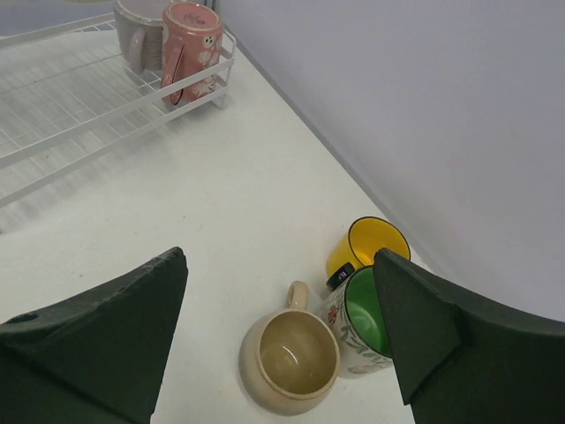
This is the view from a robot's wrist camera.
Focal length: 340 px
What would the coordinates of the handle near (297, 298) be in the camera's reference frame (x right, y down, z forward), in meters?
(0.015, 0.092, 0.380)
